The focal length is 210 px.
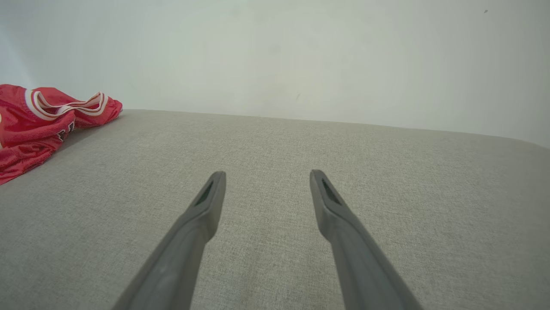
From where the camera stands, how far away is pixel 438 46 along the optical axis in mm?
455

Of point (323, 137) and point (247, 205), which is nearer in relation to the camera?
point (247, 205)

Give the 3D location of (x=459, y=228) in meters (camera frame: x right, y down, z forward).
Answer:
(0.176, 0.054, 0.196)

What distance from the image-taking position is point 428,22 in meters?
0.438

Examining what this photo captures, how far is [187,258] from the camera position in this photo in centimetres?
6.9

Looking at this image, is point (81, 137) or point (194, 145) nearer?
point (194, 145)

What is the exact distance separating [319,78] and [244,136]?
0.320 meters

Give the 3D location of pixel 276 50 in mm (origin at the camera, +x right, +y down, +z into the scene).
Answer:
(1, -317, 546)

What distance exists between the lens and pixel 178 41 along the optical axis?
1.970ft

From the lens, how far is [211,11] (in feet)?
1.760

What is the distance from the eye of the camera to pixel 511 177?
0.258m

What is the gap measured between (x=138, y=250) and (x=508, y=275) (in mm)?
320

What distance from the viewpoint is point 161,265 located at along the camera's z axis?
0.063 m

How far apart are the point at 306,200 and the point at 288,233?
0.152ft

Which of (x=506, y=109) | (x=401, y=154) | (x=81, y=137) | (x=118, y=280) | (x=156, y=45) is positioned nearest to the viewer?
(x=118, y=280)

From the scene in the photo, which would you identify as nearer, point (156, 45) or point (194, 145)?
point (194, 145)

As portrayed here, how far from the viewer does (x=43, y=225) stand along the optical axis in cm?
22.4

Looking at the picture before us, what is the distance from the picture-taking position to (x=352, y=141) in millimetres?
338

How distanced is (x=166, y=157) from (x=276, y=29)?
428 millimetres

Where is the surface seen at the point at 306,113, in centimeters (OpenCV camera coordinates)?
(9.0, -17.1, 61.6)

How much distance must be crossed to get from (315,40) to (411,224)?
0.485m

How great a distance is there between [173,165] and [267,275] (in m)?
0.203

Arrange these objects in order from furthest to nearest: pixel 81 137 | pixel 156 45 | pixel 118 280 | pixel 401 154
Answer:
1. pixel 156 45
2. pixel 81 137
3. pixel 401 154
4. pixel 118 280
